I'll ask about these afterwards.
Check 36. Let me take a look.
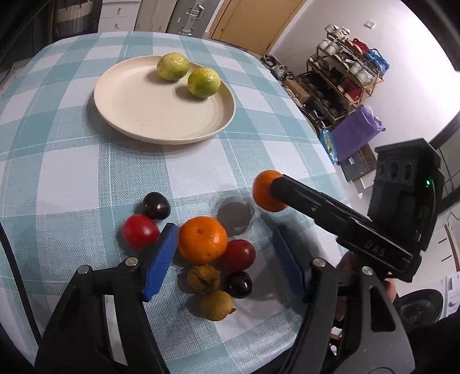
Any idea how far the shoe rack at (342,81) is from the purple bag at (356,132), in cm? Roughly 53.6 cm in a straight line.
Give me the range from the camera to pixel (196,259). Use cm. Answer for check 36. The depth is 12.1 cm.
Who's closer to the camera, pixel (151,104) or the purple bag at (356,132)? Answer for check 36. pixel (151,104)
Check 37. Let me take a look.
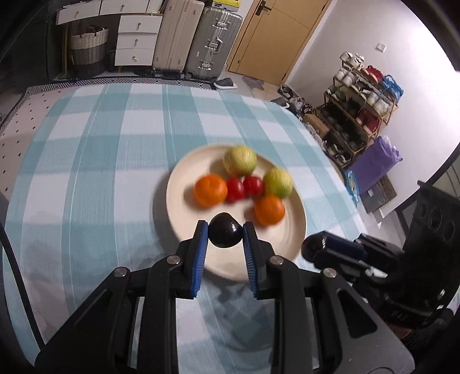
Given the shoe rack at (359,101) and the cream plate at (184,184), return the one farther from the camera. The shoe rack lies farther out.
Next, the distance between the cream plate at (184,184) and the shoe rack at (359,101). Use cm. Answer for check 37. Somewhere around 188.7 cm.
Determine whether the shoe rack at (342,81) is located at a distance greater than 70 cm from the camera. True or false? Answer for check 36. True
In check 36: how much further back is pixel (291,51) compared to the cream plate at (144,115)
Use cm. It's 191.8 cm farther away.
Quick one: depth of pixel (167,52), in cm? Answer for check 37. Approximately 143.0 cm.
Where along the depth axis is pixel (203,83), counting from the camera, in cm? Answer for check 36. Its depth is about 22.2 cm.
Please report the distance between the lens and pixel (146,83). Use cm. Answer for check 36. The depth is 22.2 cm.
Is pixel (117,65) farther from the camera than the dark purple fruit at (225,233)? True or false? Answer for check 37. True
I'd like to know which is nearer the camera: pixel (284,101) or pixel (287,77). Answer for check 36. Should be pixel (284,101).
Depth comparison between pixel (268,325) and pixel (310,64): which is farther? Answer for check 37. Pixel (310,64), by depth.
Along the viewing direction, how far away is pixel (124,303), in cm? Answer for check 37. The camera is 5.0 cm from pixel (124,303).
